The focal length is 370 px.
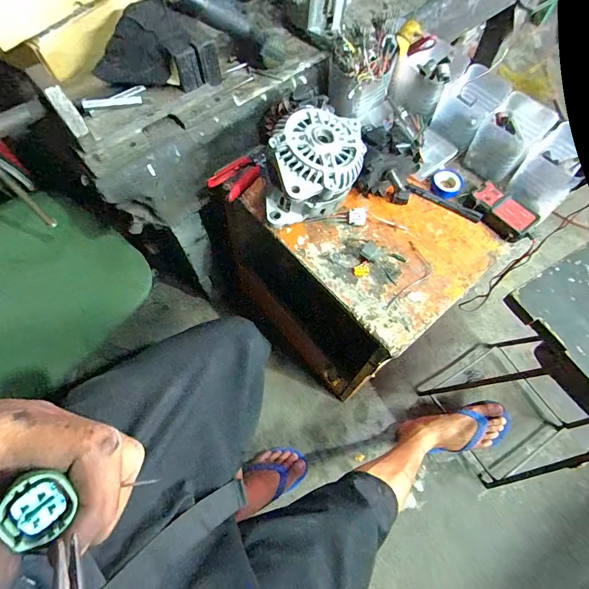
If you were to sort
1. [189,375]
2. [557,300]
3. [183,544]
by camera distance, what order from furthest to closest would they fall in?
[557,300], [189,375], [183,544]

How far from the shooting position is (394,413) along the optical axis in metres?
0.982

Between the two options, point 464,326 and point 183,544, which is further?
point 464,326

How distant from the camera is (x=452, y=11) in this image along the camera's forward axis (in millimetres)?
832

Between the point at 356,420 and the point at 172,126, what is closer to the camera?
the point at 172,126

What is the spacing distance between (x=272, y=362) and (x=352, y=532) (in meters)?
0.585

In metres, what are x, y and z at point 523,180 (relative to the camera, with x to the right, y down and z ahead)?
(0.384, -0.191, 0.627)

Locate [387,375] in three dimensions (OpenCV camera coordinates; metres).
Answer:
(0.250, 0.218, 1.009)

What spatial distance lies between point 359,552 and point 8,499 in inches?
18.01

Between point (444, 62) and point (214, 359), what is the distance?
61.6 centimetres

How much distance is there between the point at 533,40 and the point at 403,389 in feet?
5.945

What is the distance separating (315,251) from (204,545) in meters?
0.414

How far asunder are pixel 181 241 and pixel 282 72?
14.72 inches

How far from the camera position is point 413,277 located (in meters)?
0.589

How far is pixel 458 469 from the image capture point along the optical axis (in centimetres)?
94.6

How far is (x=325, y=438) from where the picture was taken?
939 millimetres

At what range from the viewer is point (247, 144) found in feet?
2.205

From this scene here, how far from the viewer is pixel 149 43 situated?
1.792ft

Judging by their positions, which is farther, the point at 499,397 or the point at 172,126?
the point at 499,397

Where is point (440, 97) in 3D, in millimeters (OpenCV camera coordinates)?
(264, -356, 678)

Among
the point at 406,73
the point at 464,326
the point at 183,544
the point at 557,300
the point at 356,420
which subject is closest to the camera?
the point at 183,544

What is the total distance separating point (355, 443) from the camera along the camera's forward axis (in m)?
0.945

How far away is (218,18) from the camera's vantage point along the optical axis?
59.0 cm
